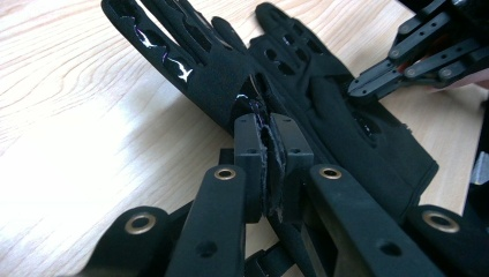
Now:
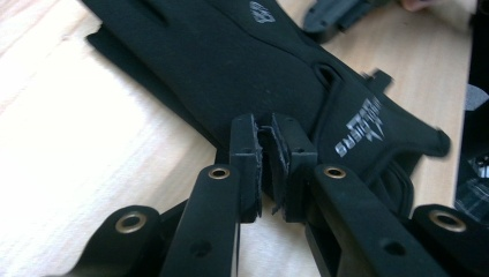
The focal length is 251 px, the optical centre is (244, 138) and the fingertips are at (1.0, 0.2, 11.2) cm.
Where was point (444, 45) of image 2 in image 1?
[459, 118]
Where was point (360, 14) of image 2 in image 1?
[391, 90]
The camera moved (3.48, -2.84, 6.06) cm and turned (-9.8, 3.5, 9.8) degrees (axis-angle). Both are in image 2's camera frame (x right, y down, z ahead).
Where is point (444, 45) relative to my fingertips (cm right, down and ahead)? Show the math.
In image 1: (459, 118)
Lens distortion: small
With the camera's turn undone = (459, 118) rotated by (9.8, -3.5, -9.8) degrees = (432, 41)
Disparity in x = 432 - 444 = -12 px
Pixels from centre = 432 - 244 = 188 px
Depth = (focal length * move right - pixels from centre * move ahead) / disparity = (251 * 3.48 - 188 * 6.06) / (-12) = (873.48 - 1139.28) / (-12) = -265.8 / (-12) = 22.2 cm
Right of the camera ~ 17.9 cm
Down from the camera ~ -8.3 cm
From the fingertips = (right, down, depth) - fingertips = (17.9, -8.3, 22.2) - (1.0, 0.2, 11.2) = (16.9, -8.5, 11.0) cm
Between the fingers? no
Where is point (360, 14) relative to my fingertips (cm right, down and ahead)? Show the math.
In image 1: (391, 90)
Lens distortion: small
With the camera's turn undone = (391, 90) rotated by (9.8, -3.5, -9.8) degrees = (365, 22)
Disparity in y = 22 - 14 = 8 px, too small to triangulate
Estimated depth ~ 14.8 cm
Right of the camera = (x - centre x) * depth / focal length = (360 - 244) * 14.8 / 251 = 6.8 cm
Down from the camera = (y - centre y) * depth / focal length = (14 - 138) * 14.8 / 251 = -7.3 cm
From the fingertips = (right, down, depth) - fingertips = (6.8, -7.3, 14.8) - (1.0, 0.2, 11.2) = (5.8, -7.5, 3.6) cm
Between the fingers? no
